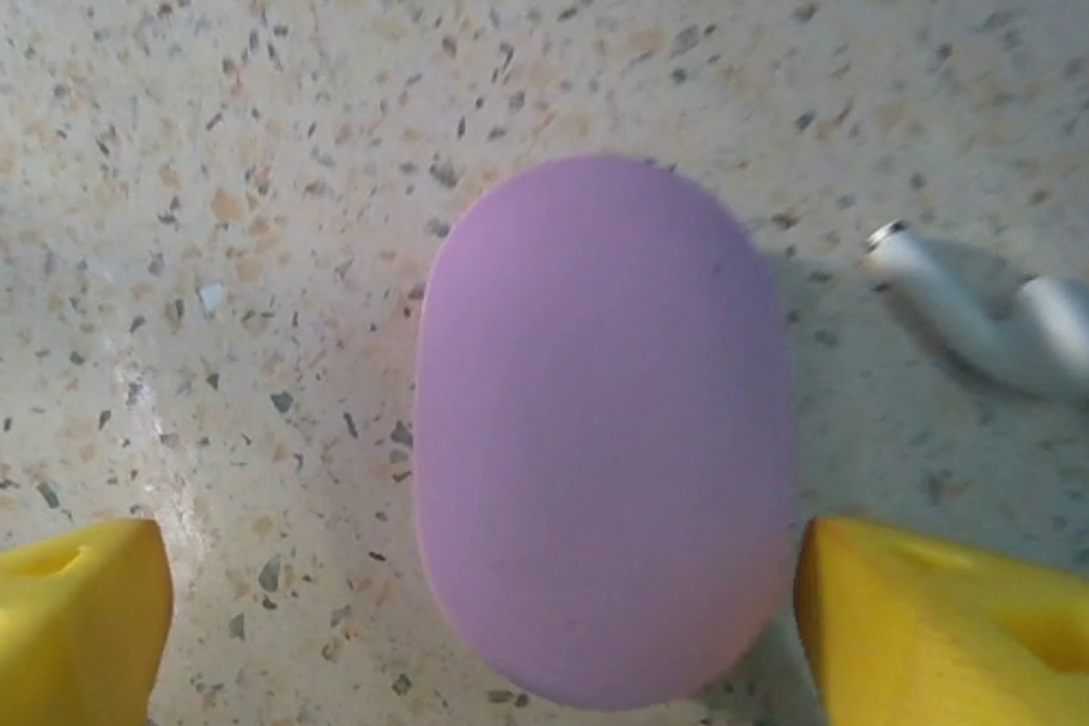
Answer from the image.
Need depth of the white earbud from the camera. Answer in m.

From the look of it, the white earbud is 0.104 m from the camera.

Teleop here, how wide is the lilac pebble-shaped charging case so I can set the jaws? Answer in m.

The width of the lilac pebble-shaped charging case is 0.040 m.

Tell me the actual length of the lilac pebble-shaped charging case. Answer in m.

Measured end to end, the lilac pebble-shaped charging case is approximately 0.059 m.

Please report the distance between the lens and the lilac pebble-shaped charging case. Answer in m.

The lilac pebble-shaped charging case appears at a camera distance of 0.087 m.

